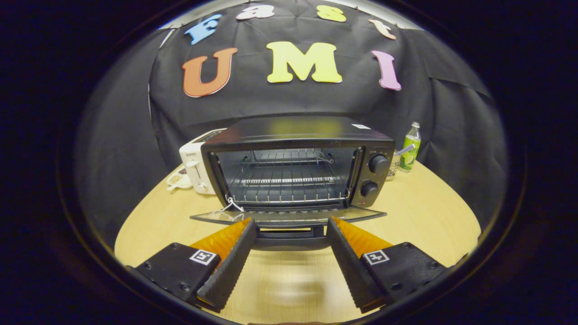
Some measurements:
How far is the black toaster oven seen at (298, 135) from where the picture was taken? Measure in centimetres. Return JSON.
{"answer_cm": 20.7}
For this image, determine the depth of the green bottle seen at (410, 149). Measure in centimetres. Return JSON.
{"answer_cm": 29.4}
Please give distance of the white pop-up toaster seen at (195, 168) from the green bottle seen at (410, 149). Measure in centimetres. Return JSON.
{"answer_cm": 54.5}
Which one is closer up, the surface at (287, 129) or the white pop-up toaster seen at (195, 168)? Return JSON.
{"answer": "surface at (287, 129)"}
